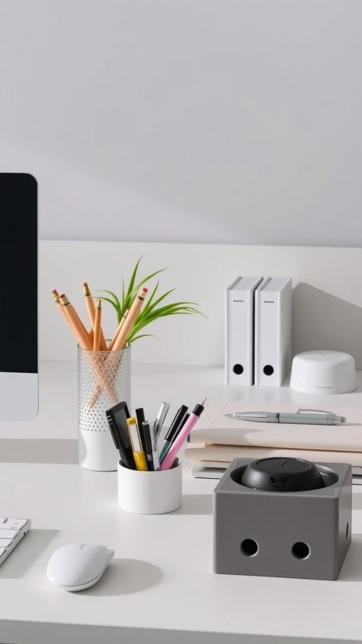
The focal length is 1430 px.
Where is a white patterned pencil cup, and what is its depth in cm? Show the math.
Position in the image: (97, 400)
Opposite edges: (93, 468), (105, 351)
Span in pixels = √((105 − 93)² + (468 − 351)²) = 118 px
Actual span ≈ 13.9 cm
Distance = focal length × actual span ÷ span in pixels = 1430 × 13.9 ÷ 118 = 168.4 cm
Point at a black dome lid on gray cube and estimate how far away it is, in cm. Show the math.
Position in the image: (283, 475)
Opposite edges: (231, 474), (334, 478)
Span in pixels = √((334 − 231)² + (478 − 474)²) = 103 px
Actual span ≈ 10.2 cm
Distance = focal length × actual span ÷ span in pixels = 1430 × 10.2 ÷ 103 = 141.6 cm
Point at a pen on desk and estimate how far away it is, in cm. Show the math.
Position in the image: (290, 417)
Opposite edges: (226, 415), (344, 418)
Span in pixels = √((344 − 226)² + (418 − 415)²) = 118 px
Actual span ≈ 14.1 cm
Distance = focal length × actual span ÷ span in pixels = 1430 × 14.1 ÷ 118 = 170.9 cm
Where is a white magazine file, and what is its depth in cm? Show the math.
Position in the image: (273, 331)
Opposite edges: (270, 385), (276, 277)
Span in pixels = √((276 − 270)² + (385 − 277)²) = 108 px
Actual span ≈ 16.0 cm
Distance = focal length × actual span ÷ span in pixels = 1430 × 16.0 ÷ 108 = 211.9 cm
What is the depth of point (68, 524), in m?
1.512
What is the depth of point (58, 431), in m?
1.836
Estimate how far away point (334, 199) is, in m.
2.282
